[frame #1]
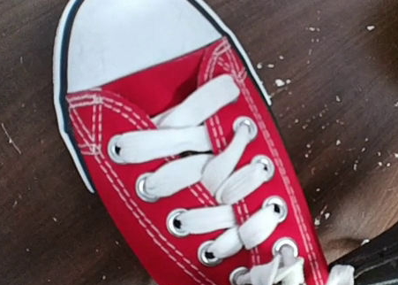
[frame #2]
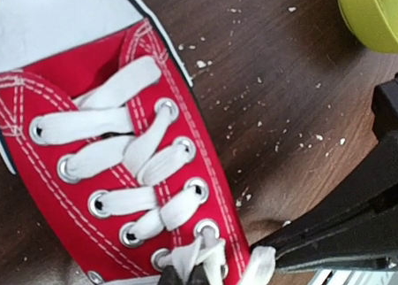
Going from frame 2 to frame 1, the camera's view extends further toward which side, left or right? left
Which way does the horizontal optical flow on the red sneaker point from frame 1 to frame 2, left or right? left
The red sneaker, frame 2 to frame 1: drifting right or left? right
